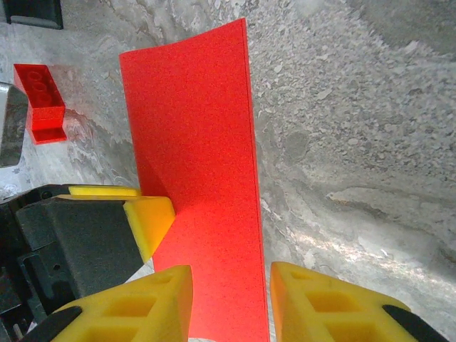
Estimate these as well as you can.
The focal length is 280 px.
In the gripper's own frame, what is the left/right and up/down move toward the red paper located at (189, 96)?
It's 2.3 cm to the left and 4.4 cm up.
